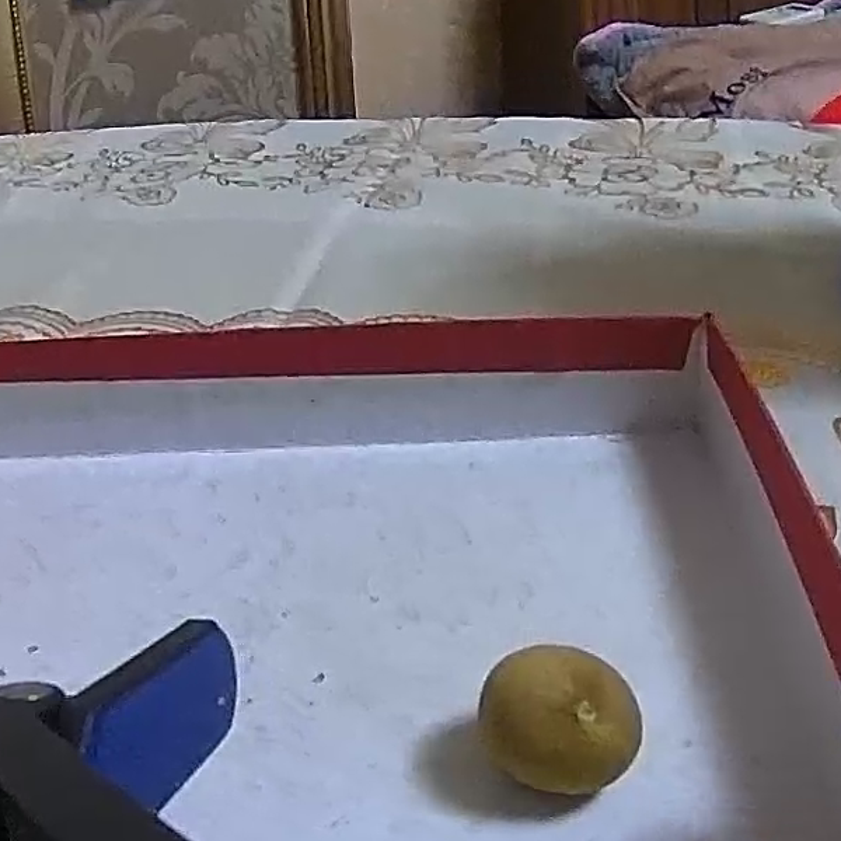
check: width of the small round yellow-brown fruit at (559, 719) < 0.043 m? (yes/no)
Yes.

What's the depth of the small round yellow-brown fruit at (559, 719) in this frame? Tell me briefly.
The distance between the lens and the small round yellow-brown fruit at (559, 719) is 172 mm.

